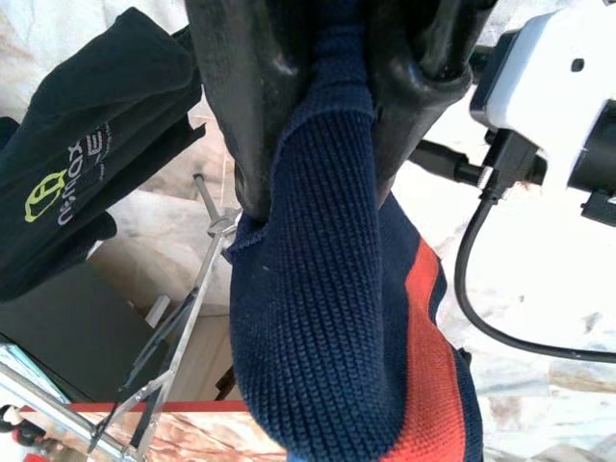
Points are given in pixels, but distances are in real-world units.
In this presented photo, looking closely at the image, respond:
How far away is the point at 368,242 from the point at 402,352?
0.028 metres

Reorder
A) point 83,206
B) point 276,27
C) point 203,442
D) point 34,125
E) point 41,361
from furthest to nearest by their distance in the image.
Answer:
point 41,361
point 203,442
point 83,206
point 34,125
point 276,27

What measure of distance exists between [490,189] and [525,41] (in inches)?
2.23

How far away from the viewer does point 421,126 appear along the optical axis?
0.223 feet

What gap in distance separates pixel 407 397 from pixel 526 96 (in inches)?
5.06

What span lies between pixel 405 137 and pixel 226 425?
70.9 cm

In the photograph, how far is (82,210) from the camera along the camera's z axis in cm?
59.5

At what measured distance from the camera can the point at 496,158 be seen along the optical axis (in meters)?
0.158

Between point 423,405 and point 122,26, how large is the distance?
1.717 ft

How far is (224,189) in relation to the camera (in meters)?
1.157

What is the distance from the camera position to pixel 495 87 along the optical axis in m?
0.150

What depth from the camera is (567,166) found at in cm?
17.2

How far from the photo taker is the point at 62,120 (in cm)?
40.4

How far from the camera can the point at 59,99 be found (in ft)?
1.256

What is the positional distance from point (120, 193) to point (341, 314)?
71.3cm

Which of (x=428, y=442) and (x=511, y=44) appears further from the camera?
(x=511, y=44)

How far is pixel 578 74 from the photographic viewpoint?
14.6 centimetres

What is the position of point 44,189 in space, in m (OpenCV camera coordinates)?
(-0.325, -0.059, 0.472)

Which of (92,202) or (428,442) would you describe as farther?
(92,202)

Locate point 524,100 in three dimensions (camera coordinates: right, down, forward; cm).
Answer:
(8.0, -5.1, 14.3)

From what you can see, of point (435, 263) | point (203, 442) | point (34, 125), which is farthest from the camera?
point (203, 442)

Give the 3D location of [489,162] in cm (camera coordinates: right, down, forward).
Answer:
(7.6, -3.2, 16.2)

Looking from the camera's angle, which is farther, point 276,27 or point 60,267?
point 60,267
